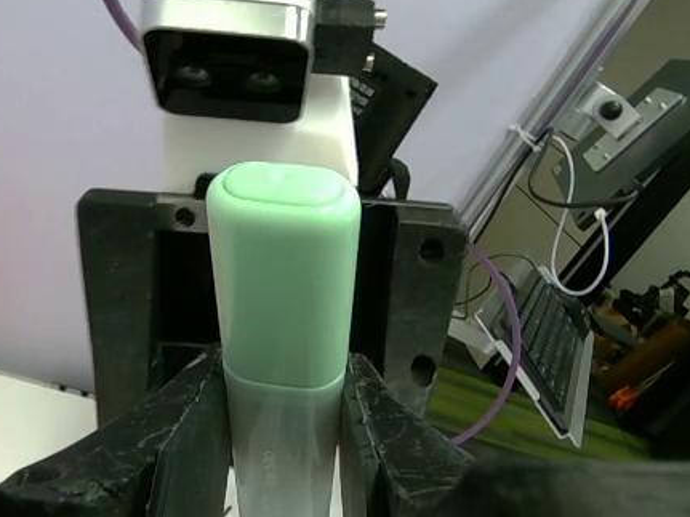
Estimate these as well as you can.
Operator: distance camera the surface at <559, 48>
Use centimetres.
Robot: 73.6 cm
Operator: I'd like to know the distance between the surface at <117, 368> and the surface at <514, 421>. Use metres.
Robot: 3.481 m
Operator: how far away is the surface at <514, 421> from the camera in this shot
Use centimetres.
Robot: 340.1 cm
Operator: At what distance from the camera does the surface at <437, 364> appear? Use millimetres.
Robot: 186 mm
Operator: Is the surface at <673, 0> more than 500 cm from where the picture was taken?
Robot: no
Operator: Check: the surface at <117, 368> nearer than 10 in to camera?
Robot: yes
